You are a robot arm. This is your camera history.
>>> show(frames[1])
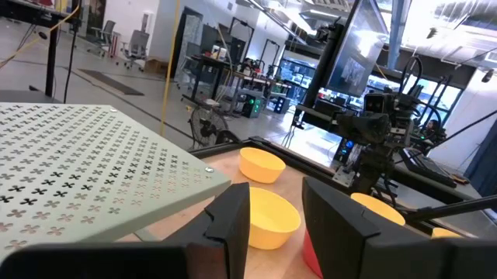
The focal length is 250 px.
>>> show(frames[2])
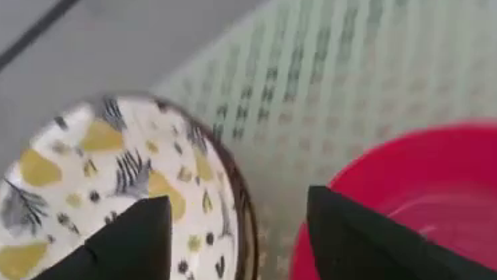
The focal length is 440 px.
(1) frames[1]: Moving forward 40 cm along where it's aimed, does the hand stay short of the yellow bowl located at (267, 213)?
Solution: No.
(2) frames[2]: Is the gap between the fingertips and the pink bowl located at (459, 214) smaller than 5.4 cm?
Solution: No.
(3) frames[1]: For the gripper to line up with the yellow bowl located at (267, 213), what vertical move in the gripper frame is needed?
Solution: Relative to where the jaws point in the wrist view, the yellow bowl located at (267, 213) is 21.4 cm down.
